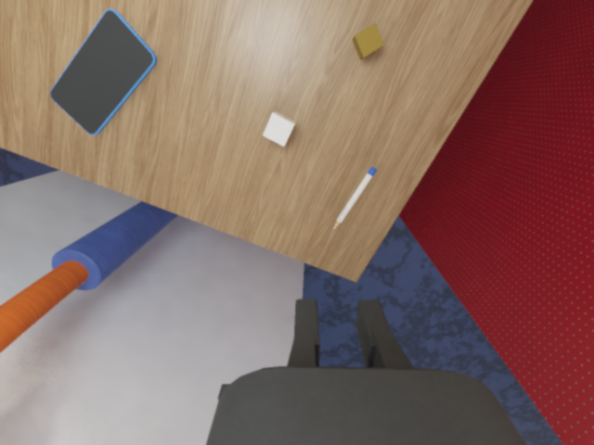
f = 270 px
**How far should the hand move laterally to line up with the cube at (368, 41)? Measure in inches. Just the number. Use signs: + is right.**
+2.3

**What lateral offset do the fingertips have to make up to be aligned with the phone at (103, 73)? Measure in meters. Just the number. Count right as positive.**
-0.290

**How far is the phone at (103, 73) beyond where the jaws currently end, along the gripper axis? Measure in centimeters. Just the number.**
30.5

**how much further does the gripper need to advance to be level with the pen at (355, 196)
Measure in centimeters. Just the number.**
29.6

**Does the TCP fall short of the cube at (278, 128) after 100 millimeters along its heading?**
Yes.

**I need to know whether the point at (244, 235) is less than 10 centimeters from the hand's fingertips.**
No.

